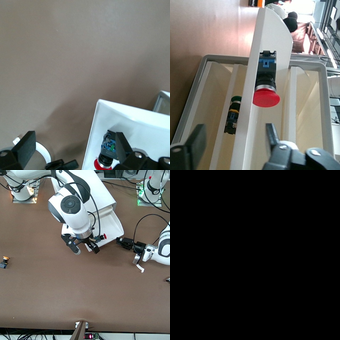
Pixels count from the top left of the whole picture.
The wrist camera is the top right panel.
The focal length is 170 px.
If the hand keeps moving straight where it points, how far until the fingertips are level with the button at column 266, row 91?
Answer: 42 millimetres
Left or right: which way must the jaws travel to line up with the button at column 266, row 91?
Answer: right
